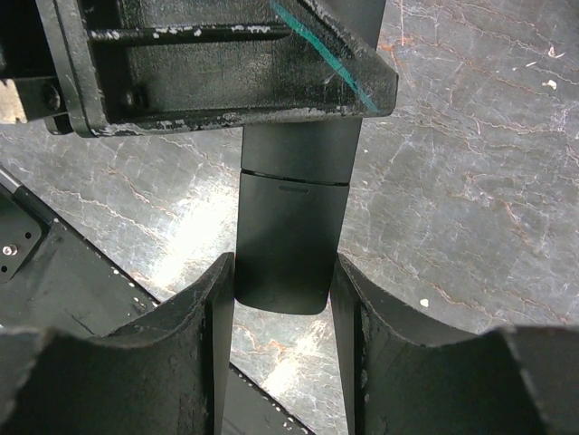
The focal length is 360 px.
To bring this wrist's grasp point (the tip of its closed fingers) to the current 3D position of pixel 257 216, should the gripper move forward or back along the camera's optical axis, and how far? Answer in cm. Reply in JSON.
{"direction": "back", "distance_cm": 2.2}

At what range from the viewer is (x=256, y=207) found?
0.13 metres

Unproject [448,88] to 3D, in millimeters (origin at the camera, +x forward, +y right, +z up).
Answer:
(288, 132, 106)

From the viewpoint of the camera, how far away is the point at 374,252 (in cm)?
29.8

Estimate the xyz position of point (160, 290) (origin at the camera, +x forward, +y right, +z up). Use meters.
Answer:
(0.319, -0.115, -0.065)

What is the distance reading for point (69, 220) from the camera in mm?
327

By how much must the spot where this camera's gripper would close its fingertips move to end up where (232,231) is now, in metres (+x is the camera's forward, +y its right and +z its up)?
(0.161, -0.047, 0.006)

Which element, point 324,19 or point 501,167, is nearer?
point 324,19

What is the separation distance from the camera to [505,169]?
0.937 ft

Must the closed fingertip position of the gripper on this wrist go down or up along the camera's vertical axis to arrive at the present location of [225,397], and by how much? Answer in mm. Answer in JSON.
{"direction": "down", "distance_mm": 139}

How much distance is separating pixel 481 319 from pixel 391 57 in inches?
9.04

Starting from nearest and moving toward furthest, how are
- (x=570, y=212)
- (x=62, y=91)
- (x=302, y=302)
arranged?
(x=62, y=91), (x=302, y=302), (x=570, y=212)

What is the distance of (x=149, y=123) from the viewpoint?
0.09 meters

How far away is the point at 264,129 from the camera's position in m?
0.11

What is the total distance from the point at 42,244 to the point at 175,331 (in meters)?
0.33

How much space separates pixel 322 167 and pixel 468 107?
22.8 centimetres

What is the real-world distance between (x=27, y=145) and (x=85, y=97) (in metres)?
0.32

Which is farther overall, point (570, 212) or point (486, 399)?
point (570, 212)

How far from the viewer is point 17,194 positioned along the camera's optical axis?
331 millimetres

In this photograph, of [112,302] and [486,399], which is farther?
[112,302]

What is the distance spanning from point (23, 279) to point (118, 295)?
0.314 feet

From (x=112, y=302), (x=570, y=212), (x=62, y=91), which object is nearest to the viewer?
(x=62, y=91)

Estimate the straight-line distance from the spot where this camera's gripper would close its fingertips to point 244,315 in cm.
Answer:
17.9

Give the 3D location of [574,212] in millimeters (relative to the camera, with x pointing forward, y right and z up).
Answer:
(281, 230, 4)

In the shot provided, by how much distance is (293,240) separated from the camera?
130mm

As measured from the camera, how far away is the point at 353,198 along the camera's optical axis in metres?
0.30

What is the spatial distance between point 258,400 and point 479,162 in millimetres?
276
